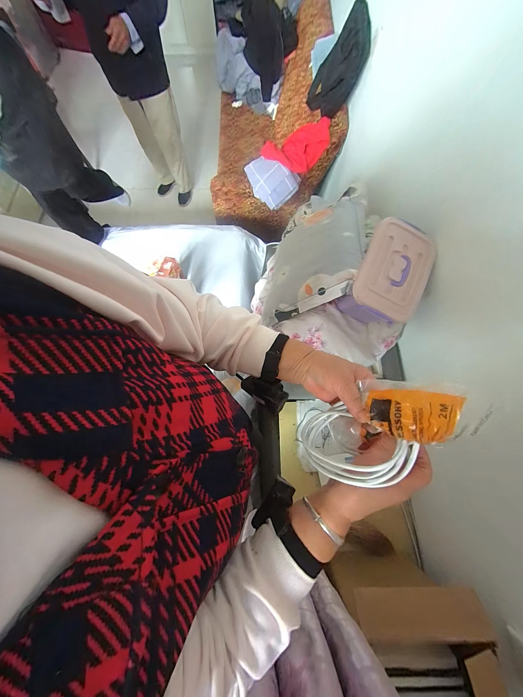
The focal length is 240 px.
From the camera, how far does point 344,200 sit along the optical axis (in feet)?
2.64

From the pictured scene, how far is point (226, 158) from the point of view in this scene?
4.904 ft

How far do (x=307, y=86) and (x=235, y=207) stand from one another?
755 mm

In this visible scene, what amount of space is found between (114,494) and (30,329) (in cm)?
10.5

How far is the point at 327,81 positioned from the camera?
1.12 m

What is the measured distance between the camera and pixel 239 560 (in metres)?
0.26

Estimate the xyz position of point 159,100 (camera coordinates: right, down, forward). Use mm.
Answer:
(-515, -1250, 1194)

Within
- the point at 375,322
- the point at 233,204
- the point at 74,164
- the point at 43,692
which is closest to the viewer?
the point at 43,692

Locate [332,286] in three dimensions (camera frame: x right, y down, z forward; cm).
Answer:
(19.8, -17.3, 66.5)

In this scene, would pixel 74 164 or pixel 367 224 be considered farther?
pixel 74 164

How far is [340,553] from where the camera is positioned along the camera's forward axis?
0.66 m

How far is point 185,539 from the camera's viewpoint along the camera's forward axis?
179 mm

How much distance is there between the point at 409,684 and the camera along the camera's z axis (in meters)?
0.41

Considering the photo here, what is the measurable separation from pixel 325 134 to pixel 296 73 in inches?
30.66

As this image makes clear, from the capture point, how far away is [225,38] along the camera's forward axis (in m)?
1.47

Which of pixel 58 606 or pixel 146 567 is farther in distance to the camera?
pixel 146 567

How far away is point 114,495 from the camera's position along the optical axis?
14.3cm

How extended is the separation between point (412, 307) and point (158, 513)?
0.69 metres

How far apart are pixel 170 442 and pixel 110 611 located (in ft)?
0.29

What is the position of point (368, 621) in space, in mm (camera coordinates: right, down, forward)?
(192, 490, 424)

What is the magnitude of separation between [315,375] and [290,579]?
0.682 feet

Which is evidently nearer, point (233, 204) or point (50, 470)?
point (50, 470)

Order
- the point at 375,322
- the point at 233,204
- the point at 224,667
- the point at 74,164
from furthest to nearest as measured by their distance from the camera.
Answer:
the point at 233,204 > the point at 74,164 > the point at 375,322 > the point at 224,667
